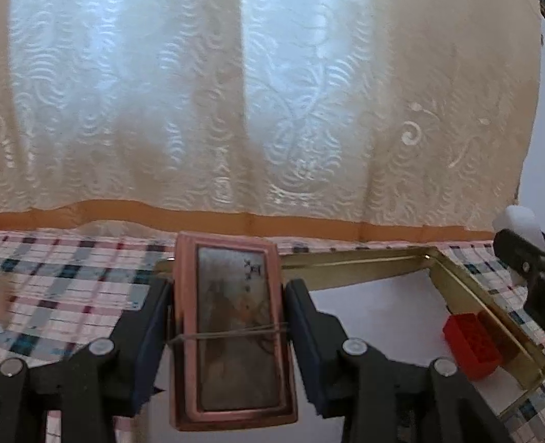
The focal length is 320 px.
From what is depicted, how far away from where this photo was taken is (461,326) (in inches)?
9.23

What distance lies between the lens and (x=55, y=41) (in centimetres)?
23.8

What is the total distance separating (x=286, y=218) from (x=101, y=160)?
0.788 ft

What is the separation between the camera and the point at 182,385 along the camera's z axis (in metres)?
0.085

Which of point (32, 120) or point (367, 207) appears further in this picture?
point (367, 207)

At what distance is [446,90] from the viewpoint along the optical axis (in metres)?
0.327

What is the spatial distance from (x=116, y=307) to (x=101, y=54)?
0.281 m

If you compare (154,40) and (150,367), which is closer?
(150,367)

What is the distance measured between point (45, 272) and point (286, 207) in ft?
0.955

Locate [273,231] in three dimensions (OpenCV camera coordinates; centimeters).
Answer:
(0.1, 1.3, 39.5)

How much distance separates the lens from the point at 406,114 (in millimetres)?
346

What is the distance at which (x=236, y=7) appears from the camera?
255mm

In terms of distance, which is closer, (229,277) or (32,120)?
(229,277)

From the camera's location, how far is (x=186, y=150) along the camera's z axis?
0.327m

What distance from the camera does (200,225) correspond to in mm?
374

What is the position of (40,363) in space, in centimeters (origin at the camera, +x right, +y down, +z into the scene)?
(-17.1, 11.2, 17.3)

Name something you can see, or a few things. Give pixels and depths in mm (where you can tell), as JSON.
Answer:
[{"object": "gold-rimmed tray", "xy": [489, 299], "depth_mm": 237}, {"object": "lace curtain", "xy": [186, 62]}, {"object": "pink-framed box", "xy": [232, 330], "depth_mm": 99}]

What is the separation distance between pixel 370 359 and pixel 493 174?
468 mm
